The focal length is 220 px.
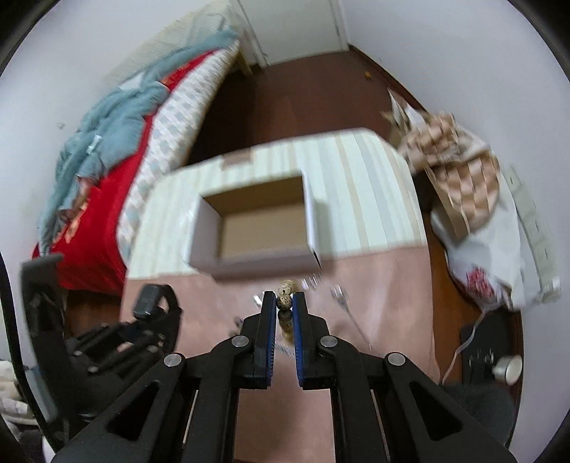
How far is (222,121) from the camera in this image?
1388mm

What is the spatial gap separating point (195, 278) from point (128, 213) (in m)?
0.302

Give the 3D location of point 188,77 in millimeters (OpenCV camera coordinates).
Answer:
(-516, -901, 870)

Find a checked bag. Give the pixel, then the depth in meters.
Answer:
(463, 178), 0.507 meters

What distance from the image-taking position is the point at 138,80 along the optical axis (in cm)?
131.1

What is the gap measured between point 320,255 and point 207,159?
1.180 m

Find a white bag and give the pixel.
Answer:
(492, 249)

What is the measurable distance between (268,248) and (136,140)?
652mm

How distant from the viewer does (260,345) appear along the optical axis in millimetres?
79

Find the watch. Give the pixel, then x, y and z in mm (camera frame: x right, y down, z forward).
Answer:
(148,303), at (-120, 54, 164)

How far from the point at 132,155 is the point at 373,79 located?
5.259 ft

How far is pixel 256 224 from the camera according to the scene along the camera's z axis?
1.200 feet

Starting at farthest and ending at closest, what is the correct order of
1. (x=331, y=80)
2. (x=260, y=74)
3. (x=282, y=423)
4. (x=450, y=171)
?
(x=260, y=74)
(x=331, y=80)
(x=450, y=171)
(x=282, y=423)

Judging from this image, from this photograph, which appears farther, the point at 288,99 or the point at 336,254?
the point at 288,99

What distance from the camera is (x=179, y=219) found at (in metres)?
0.431

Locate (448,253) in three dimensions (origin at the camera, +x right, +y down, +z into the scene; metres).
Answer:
(0.556, 0.039, 0.586)

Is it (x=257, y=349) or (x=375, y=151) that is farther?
(x=375, y=151)

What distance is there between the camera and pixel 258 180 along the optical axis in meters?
0.315

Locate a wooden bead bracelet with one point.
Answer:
(285, 302)

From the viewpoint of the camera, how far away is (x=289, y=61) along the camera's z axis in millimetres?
1654

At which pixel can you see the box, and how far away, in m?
(203,228), 0.339 m

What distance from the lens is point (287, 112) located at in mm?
1225
